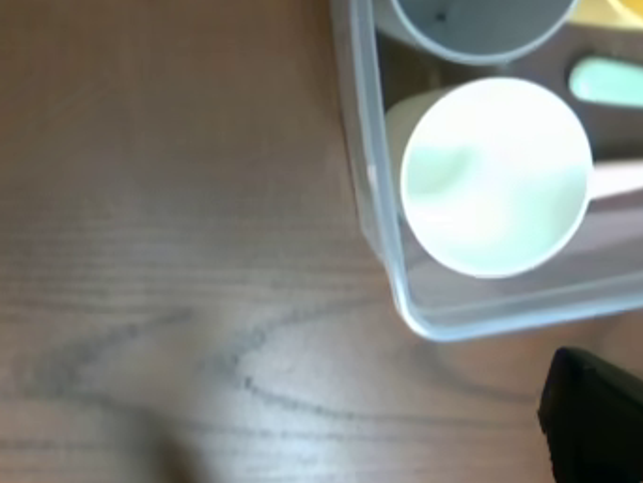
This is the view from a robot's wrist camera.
the mint green spoon depth estimate: 12.1 in
the mint green spoon horizontal side vs hand: Right
